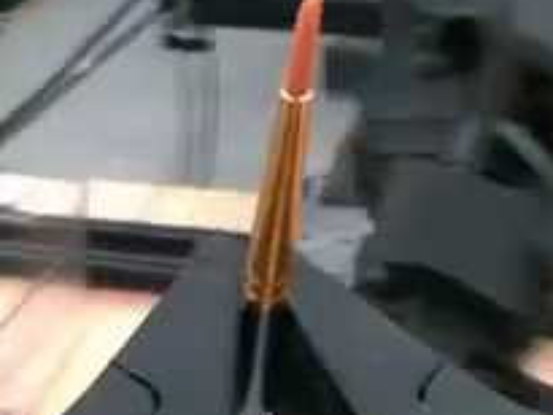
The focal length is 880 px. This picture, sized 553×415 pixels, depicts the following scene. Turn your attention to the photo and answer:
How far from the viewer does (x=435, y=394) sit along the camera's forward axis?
0.073 meters

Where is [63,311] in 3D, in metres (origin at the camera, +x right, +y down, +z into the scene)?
(-0.155, 0.075, 0.624)

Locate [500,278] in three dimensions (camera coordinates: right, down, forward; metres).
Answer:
(0.065, 0.020, 0.272)

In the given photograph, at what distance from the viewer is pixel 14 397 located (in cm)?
54.3

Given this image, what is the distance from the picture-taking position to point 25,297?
0.640m

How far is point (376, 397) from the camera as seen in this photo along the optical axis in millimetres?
72

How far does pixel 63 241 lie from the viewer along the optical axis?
0.686 metres

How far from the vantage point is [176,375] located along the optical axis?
0.073 metres

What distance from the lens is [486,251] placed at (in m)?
0.271

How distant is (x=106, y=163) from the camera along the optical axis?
2.910 metres

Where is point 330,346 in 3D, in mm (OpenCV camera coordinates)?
(4, 12, 81)

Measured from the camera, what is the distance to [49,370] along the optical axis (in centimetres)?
56.8
